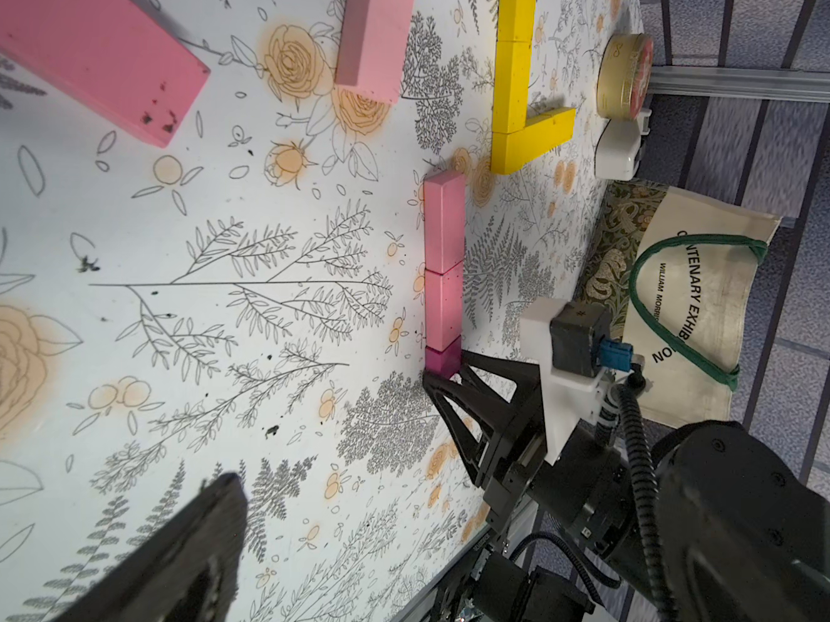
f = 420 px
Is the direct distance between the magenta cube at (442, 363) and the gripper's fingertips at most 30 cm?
yes
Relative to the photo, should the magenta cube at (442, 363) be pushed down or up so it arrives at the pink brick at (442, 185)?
up
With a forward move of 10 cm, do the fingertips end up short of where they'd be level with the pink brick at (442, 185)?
yes
